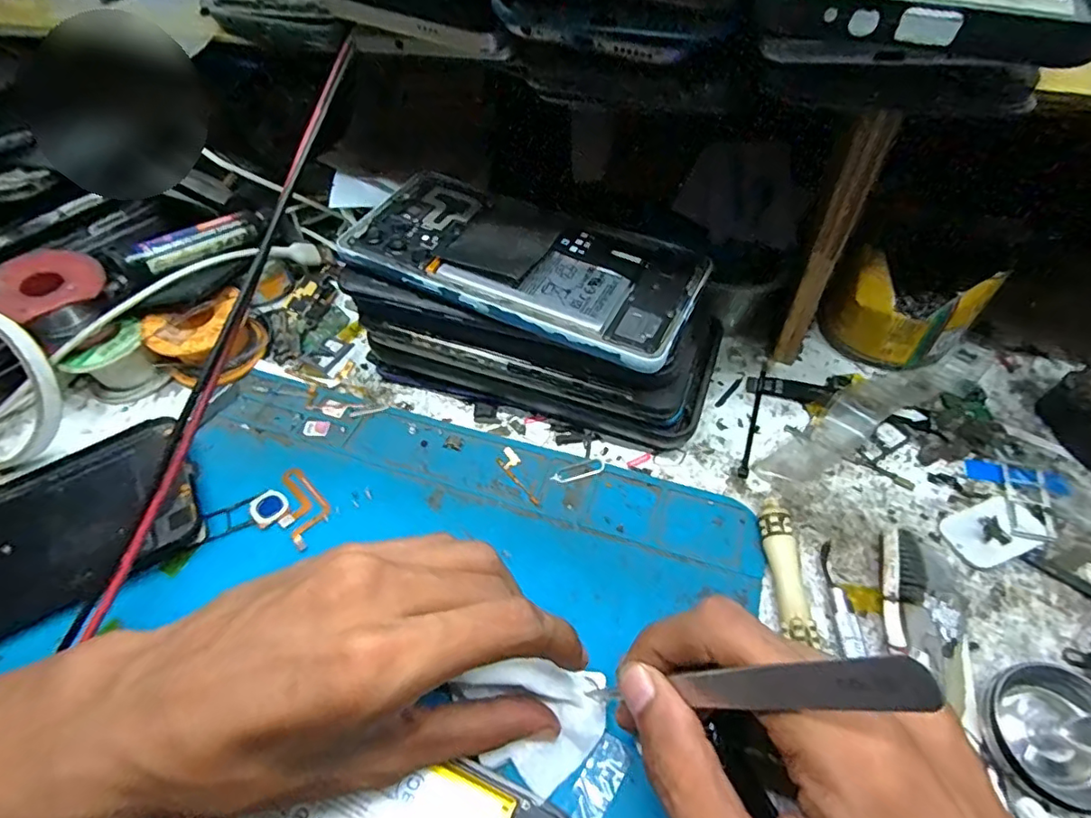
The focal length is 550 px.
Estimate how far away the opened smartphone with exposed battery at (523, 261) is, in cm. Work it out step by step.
Edges: (375, 207), (687, 321)
Real size across the view ≈ 14.8 cm
Size in the image = √((687 - 375)² + (321 - 207)²) = 332 px
Depth = focal length · real size / size in the image = 550 · 14.8 / 332 = 24.5 cm
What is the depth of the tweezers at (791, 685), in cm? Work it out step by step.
Edges: (673, 683), (938, 683)
Real size across the view ≈ 7.2 cm
Size in the image = 938 - 673 = 265 px
Depth = focal length · real size / size in the image = 550 · 7.2 / 265 = 14.9 cm
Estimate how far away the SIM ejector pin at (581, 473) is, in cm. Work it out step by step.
Edges: (551, 479), (606, 463)
Real size across the view ≈ 2.7 cm
Size in the image = √((606 - 551)² + (479 - 463)²) = 57 px
Depth = focal length · real size / size in the image = 550 · 2.7 / 57 = 26.1 cm
